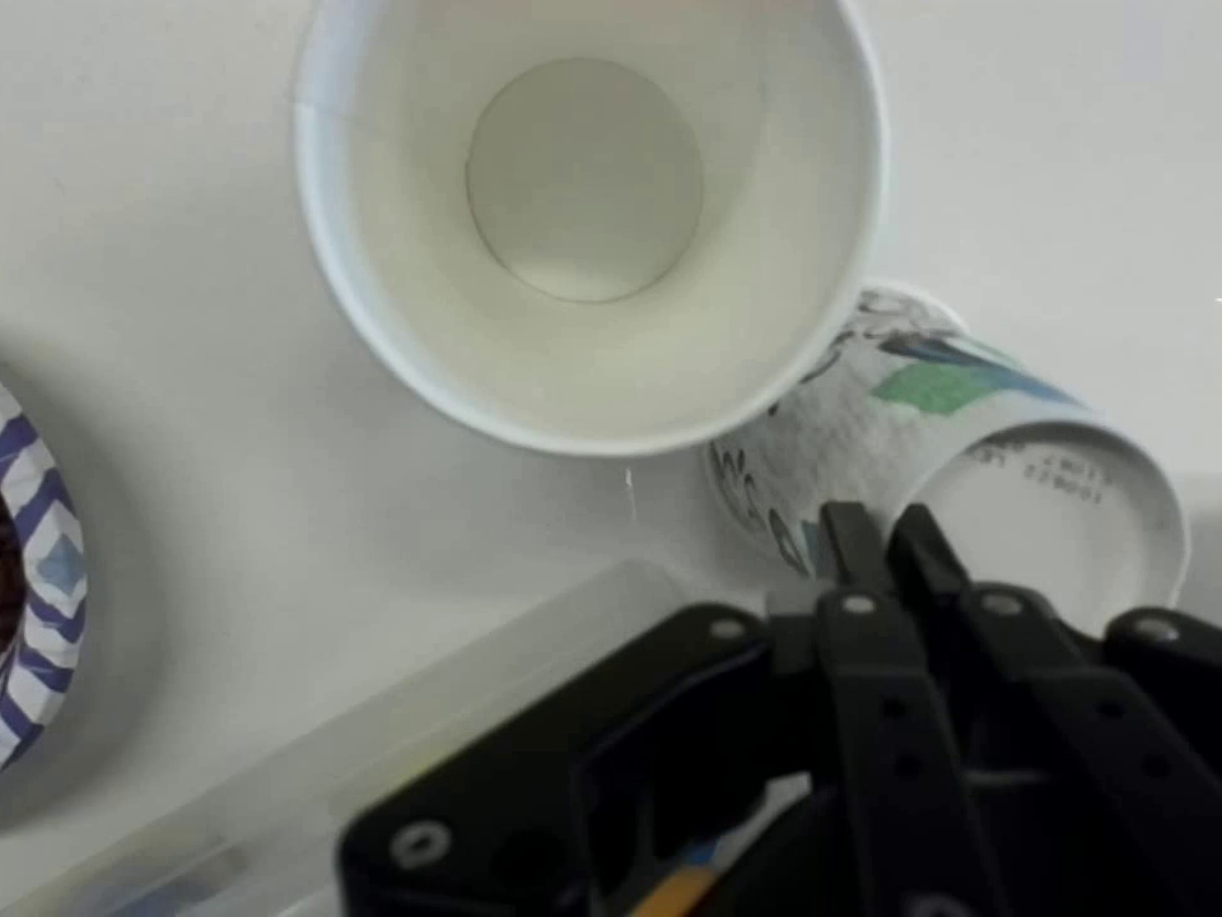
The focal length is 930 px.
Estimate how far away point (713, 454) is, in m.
0.264
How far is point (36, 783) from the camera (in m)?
0.273
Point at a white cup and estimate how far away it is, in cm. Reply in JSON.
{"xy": [596, 163], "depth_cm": 24.5}
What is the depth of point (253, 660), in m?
0.273
